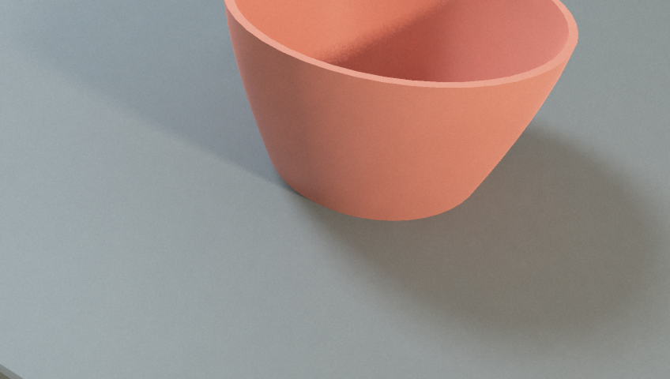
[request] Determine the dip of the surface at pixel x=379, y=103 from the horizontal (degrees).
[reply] 83
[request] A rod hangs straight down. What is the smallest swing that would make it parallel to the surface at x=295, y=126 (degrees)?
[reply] 13
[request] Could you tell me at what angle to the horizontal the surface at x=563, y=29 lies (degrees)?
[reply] 83
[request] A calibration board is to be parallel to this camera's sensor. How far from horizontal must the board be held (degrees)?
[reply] 50
